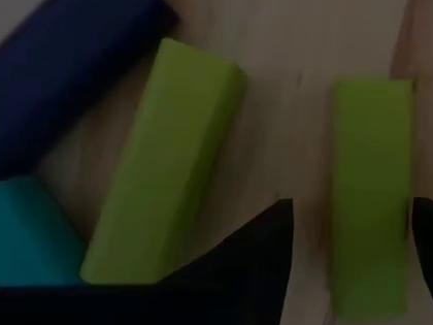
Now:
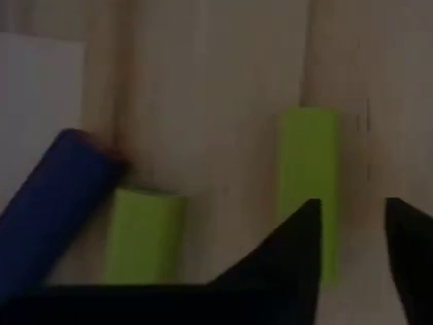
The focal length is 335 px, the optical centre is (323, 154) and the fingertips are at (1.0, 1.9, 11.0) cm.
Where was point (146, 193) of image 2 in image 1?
[200, 49]
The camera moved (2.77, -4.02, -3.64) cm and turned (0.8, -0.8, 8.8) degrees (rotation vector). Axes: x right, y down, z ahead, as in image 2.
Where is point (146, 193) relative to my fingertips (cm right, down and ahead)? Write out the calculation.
Same point in image 1: (200, 49)
Lens distortion: small
Without the rotation = (200, 49) rotated by (-0.8, 0.8, -8.8) degrees = (192, 74)
Parallax in y = 74 - 193 = -119 px
Pixels from centre = 74 - 154 = -80 px
Depth = (focal length · move down - pixels from centre · move ahead) / parallax = (335 · (-4.02) - (-80) · (-3.64)) / (-119) = (-1346.7 - 291.2) / (-119) = -1637.9 / (-119) = 13.8 cm
Right of the camera = (x - centre x) · depth / focal length = (146 - 323) · 13.8 / 335 = -7.3 cm
Down from the camera = (y - centre y) · depth / focal length = (193 - 154) · 13.8 / 335 = 1.6 cm
From the fingertips = (right, down, depth) - fingertips = (-7.3, 1.6, 13.8) - (1.0, 1.9, 11.0) = (-8.3, -0.3, 2.8) cm
Is that point where the fingertips would close? no
